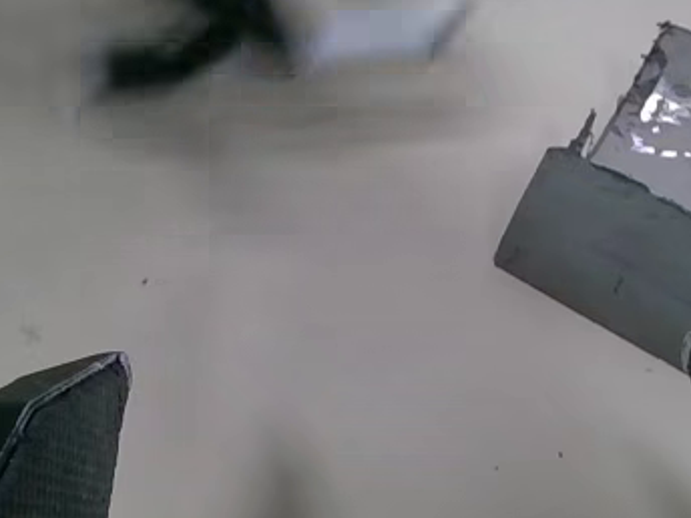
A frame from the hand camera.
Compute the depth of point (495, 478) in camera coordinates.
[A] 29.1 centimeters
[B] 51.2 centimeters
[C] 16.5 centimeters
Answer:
[C] 16.5 centimeters
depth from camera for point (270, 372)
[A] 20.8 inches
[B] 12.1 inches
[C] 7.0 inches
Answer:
[C] 7.0 inches
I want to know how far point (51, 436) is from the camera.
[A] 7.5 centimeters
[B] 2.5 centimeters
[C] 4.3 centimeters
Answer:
[A] 7.5 centimeters
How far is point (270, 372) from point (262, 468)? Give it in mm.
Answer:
25 millimeters
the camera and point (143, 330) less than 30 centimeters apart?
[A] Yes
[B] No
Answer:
[A] Yes
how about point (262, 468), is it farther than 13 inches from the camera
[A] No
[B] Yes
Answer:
[A] No
